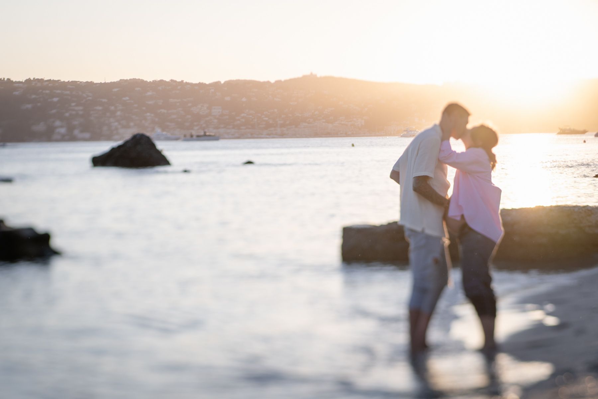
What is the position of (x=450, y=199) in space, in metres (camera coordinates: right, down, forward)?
(1.12, 0.00, 4.85)

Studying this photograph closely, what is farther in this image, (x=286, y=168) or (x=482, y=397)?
(x=286, y=168)

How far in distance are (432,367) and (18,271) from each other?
698 cm

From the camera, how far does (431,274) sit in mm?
4645

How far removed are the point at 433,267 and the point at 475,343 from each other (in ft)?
3.70

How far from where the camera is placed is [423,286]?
4656mm

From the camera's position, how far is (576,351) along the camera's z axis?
4910 millimetres

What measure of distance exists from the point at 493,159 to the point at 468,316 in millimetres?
2054

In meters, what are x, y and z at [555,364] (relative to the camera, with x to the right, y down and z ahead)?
(1.82, 1.17, 4.65)

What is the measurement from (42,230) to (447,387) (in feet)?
47.2

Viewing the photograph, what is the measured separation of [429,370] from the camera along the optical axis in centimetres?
472

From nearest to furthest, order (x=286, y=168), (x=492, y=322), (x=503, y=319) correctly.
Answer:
1. (x=492, y=322)
2. (x=503, y=319)
3. (x=286, y=168)

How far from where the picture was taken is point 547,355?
16.0ft

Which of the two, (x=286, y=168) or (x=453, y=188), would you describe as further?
(x=286, y=168)

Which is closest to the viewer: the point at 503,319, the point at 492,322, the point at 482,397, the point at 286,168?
the point at 482,397

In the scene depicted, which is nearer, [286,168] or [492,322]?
[492,322]

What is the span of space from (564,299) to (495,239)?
2.57 m

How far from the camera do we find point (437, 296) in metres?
4.75

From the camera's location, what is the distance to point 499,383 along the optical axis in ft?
14.3

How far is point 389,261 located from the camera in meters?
9.30

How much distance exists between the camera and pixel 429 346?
17.6 feet

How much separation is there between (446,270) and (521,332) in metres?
1.35

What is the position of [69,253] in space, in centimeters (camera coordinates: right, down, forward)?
(-425, 99, 1213)
